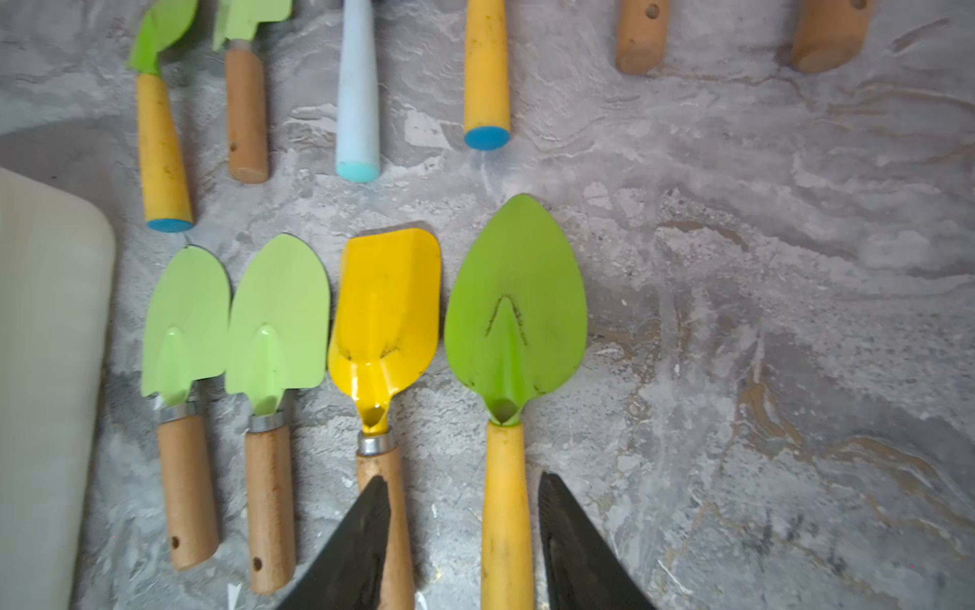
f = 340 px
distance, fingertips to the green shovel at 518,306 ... 0.087 meters
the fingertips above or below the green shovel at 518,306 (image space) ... below
